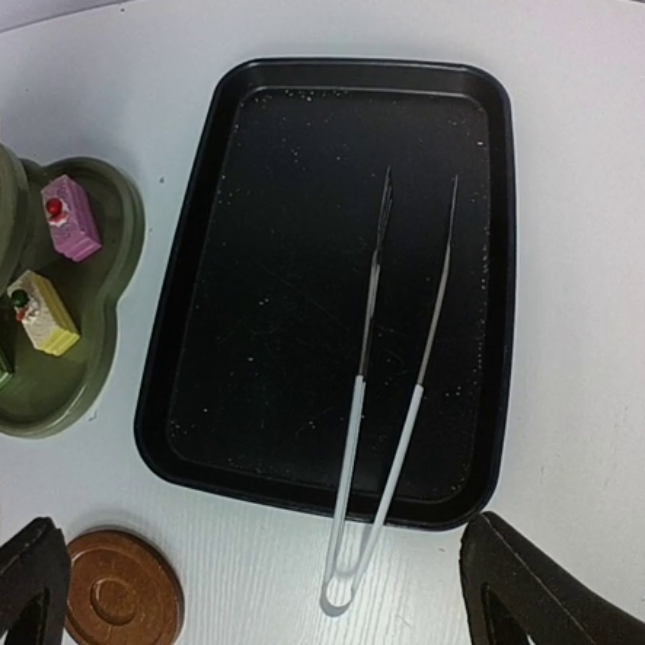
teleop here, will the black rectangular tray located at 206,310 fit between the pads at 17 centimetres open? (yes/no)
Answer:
no
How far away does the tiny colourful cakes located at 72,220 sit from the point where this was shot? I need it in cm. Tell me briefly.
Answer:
Roughly 37.4 centimetres from the viewpoint.
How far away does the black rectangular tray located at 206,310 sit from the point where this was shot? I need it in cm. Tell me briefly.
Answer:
It's about 36.6 centimetres away.
